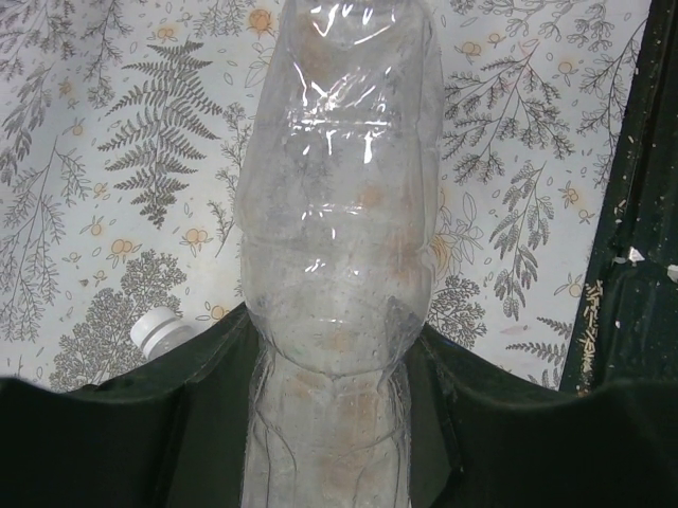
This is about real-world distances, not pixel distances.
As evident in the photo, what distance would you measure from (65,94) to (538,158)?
0.377m

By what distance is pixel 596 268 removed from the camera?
0.898 ft

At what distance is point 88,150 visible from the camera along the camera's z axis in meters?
0.331

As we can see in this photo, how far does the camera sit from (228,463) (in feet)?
0.315

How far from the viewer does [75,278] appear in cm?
31.4

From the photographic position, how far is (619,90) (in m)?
0.286

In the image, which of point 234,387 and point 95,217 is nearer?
point 234,387

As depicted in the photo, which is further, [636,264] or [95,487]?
[636,264]

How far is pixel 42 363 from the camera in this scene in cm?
30.6

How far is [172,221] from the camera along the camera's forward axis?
1.022ft

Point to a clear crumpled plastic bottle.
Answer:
(339,212)

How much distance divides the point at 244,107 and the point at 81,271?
0.177 meters

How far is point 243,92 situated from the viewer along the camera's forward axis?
1.059 feet

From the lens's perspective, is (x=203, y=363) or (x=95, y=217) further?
(x=95, y=217)

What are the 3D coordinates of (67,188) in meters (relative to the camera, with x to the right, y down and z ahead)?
(-0.210, -0.055, 0.328)

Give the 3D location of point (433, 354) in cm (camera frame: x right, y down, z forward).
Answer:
(2.3, 2.2, 9.4)

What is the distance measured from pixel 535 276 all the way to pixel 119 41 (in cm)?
37.6

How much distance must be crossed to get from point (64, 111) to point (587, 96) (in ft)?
1.328
